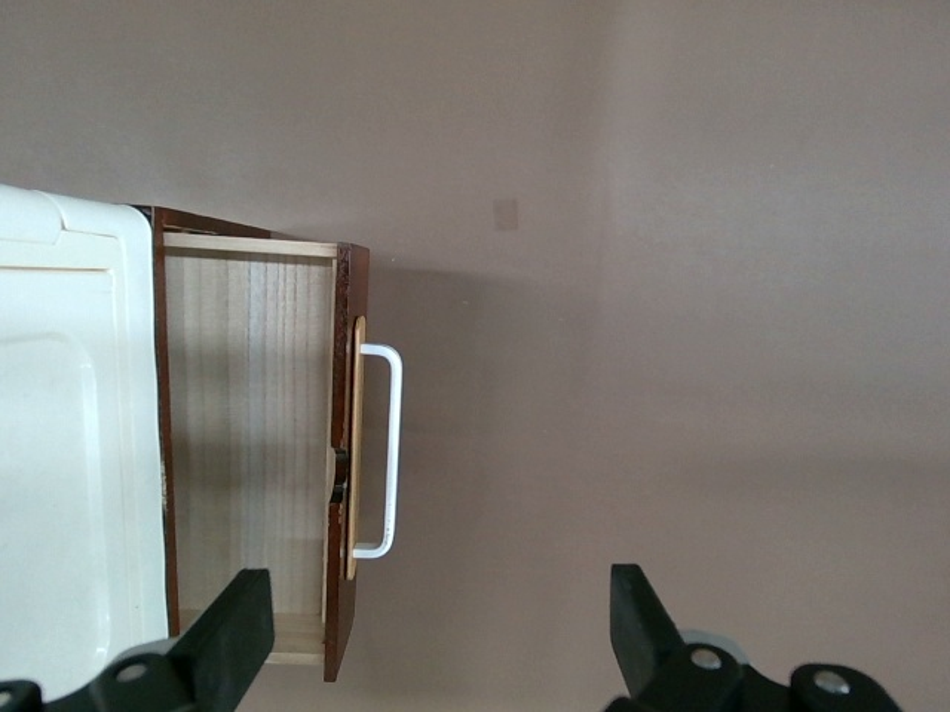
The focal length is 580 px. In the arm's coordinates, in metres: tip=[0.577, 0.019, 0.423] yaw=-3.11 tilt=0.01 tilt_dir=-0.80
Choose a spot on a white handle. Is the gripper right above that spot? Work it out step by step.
White handle: pixel (371, 349)
Spot straight below the gripper: (467, 349)
Error right in the picture ≈ -0.067 m
Error up in the picture ≈ 0.021 m
Picture right, in the arm's axes = (cos(yaw), sin(yaw)) = (cos(-3.11), sin(-3.11)) = (-1.000, -0.032)
Picture up, in the arm's axes = (-sin(yaw), cos(yaw)) = (0.032, -1.000)
Move = error right × picture right + error up × picture up = -0.067 × (-1.000, -0.032) + 0.021 × (0.032, -1.000) = (0.068, -0.019) m
New position = tip + move = (0.577, 0.019) + (0.068, -0.019) = (0.645, 0.000) m
Length of the move = √(0.068² + (-0.019)²) = 0.071 m
Lined up (within 0.02 m)? 0.071 ≥ 0.02, so no
